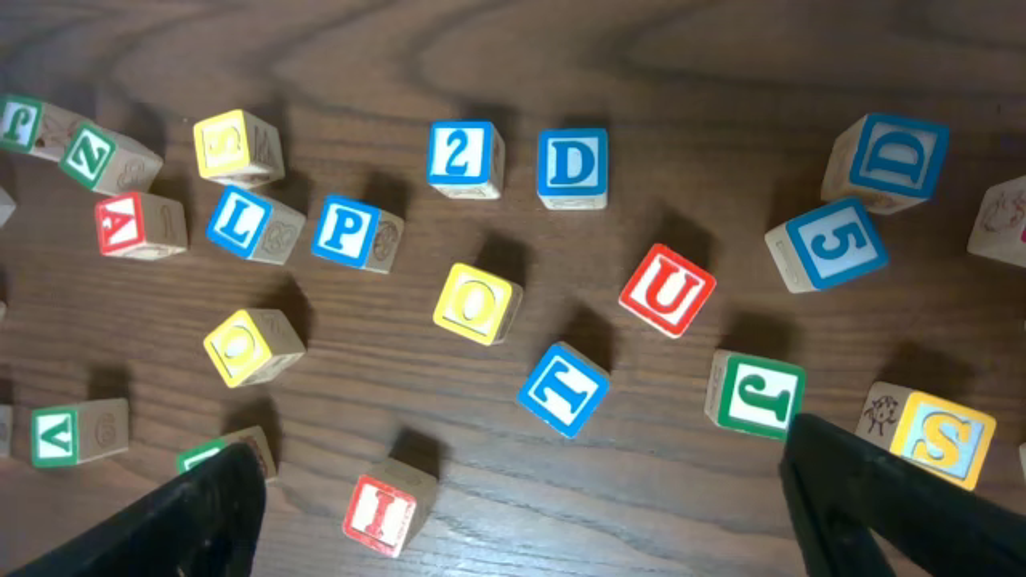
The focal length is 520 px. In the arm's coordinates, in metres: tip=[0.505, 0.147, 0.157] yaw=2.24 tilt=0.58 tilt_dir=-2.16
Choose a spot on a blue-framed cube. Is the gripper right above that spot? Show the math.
Blue-framed cube: at (565, 391)
Where the gripper would land: (569, 404)
Gap right in the picture ≈ -0.001 m
Gap up in the picture ≈ 0.005 m
Picture right, in the arm's axes = (cos(yaw), sin(yaw)) = (cos(2.24), sin(2.24)) = (-0.620, 0.784)
Picture up, in the arm's axes = (-sin(yaw), cos(yaw)) = (-0.784, -0.620)
Move = gap right · picture right + gap up · picture up = -0.001 · (-0.620, 0.784) + 0.005 · (-0.784, -0.620) = (-0.003, -0.004) m
Target = tip + move = (0.505, 0.147) + (-0.003, -0.004) = (0.502, 0.143) m
Distance to move = √((-0.003)² + (-0.004)²) = 0.005 m
Lined up (within 0.02 m)? 0.005 < 0.02, so yes
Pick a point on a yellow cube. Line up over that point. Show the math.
Yellow cube: at (478, 303)
Where the gripper would land: (569, 404)
Gap right in the picture ≈ -0.040 m
Gap up in the picture ≈ 0.043 m
Picture right, in the arm's axes = (cos(yaw), sin(yaw)) = (cos(2.24), sin(2.24)) = (-0.620, 0.784)
Picture up, in the arm's axes = (-sin(yaw), cos(yaw)) = (-0.784, -0.620)
Move = gap right · picture right + gap up · picture up = -0.040 · (-0.620, 0.784) + 0.043 · (-0.784, -0.620) = (-0.009, -0.058) m
Target = tip + move = (0.505, 0.147) + (-0.009, -0.058) = (0.496, 0.089) m
Distance to move = √((-0.009)² + (-0.058)²) = 0.059 m
Lined up already (within 0.02 m)? 0.059 ≥ 0.02, so no
